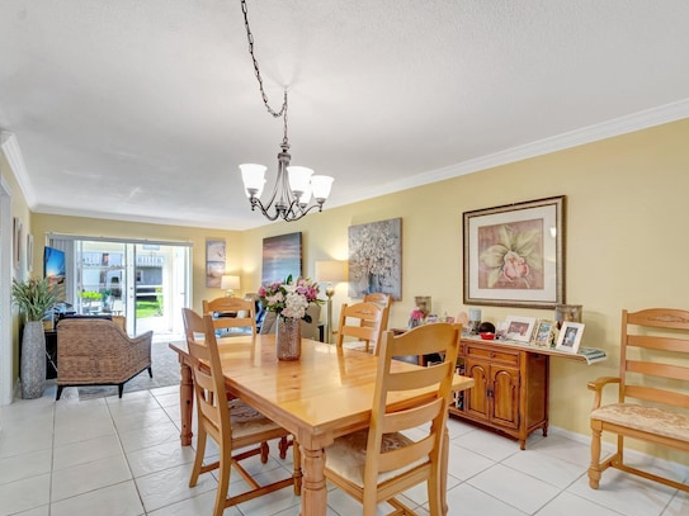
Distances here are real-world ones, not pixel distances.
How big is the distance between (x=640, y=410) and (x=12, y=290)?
17.1 feet

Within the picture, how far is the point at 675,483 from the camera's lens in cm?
218

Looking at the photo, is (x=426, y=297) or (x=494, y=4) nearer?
(x=494, y=4)

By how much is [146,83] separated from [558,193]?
3.06 meters

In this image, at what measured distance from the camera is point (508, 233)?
11.0 feet

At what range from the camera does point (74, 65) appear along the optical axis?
197cm

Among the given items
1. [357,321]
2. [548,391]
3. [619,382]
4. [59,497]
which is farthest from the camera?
[357,321]

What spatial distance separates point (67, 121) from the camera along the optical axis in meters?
2.67

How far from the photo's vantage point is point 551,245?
10.1ft

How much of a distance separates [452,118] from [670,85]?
4.00ft

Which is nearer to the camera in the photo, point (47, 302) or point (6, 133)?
point (6, 133)

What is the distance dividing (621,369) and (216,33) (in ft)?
10.3

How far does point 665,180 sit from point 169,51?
3.15 m

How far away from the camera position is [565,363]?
9.91 ft

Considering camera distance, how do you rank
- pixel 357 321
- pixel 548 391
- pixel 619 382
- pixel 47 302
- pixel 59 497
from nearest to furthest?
pixel 59 497
pixel 619 382
pixel 548 391
pixel 47 302
pixel 357 321

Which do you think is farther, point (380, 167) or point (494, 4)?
point (380, 167)

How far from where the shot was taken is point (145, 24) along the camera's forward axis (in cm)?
167

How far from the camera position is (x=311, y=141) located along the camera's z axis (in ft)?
10.2

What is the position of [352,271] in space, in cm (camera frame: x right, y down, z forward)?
(9, 19, 494)

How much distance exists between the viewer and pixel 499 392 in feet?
9.68

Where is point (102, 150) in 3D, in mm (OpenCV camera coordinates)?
(-2164, -960, 3286)

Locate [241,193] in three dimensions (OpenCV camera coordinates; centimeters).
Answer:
(-137, -86, 496)

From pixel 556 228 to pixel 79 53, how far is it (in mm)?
3357
